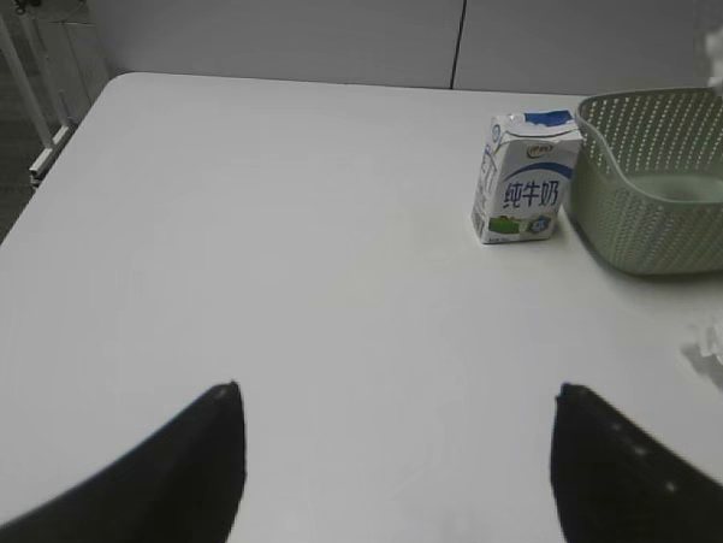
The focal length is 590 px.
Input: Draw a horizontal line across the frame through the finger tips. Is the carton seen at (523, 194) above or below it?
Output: Above
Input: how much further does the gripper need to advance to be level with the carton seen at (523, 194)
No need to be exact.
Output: 0.35 meters
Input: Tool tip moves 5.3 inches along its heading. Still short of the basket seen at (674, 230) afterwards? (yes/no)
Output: Yes
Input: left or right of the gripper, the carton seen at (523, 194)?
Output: Right
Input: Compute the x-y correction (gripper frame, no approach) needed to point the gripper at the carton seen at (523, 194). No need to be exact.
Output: 0.10 meters to the right, then 0.04 meters down
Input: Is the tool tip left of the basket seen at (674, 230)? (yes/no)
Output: Yes
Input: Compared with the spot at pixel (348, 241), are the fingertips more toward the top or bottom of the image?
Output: Bottom
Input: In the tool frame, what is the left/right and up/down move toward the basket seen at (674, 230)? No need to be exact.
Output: 0.20 meters to the right, then 0.05 meters down
